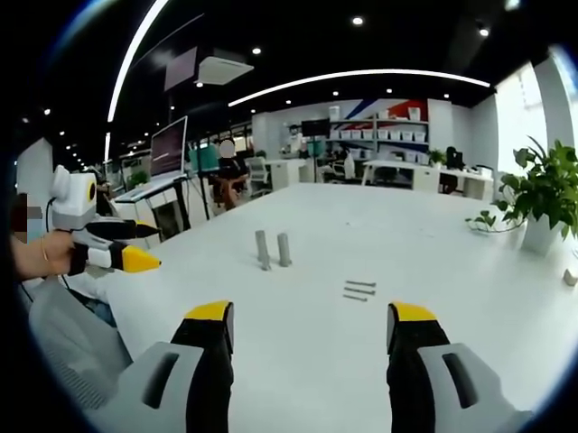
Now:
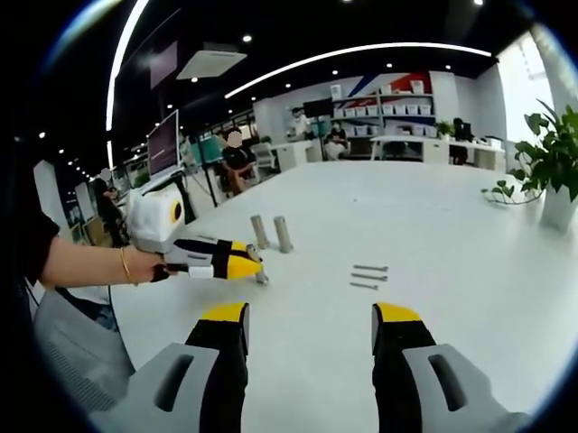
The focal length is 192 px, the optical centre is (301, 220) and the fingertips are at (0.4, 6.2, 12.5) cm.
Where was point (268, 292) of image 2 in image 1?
[267, 302]
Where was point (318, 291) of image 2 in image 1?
[314, 301]
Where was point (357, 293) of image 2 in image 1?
[349, 305]
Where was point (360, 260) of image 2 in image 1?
[352, 276]
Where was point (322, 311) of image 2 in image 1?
[319, 318]
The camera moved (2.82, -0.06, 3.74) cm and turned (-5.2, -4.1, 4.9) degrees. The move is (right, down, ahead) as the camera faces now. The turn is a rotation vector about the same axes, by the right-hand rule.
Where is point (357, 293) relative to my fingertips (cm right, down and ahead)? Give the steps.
Match in image 1: (349, 305)
Lens distortion: too large to triangulate
Depth by eye ~ 22.7 cm
Right of the camera ~ 7.2 cm
Down from the camera ~ 9.4 cm
Offset = (right, down, depth) - fingertips = (7.2, 9.4, 22.7) - (0.4, 6.2, 12.5) = (6.8, 3.2, 10.2) cm
Between the fingers? no
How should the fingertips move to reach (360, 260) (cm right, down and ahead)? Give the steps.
Match in image 1: (352, 276)
Lens distortion: small
Corrected for the turn = (352, 276) rotated by (5.2, 4.1, -4.9) degrees = (370, 253)
Parallax in x = 370 - 360 = 10 px
Pixels from centre = 370 - 301 = 69 px
Depth = (focal length * move right - pixels from centre * move ahead) / parallax = (192 * 2.82 - 69 * 3.74) / 10 = (541.44 - 258.06) / 10 = 283.38 / 10 = 28.3 cm
Right of the camera ~ 9.2 cm
Down from the camera ~ 6.2 cm
Offset = (right, down, depth) - fingertips = (9.2, 6.2, 28.3) - (0.4, 6.2, 12.5) = (8.8, 0.0, 15.8) cm
Between the fingers? no
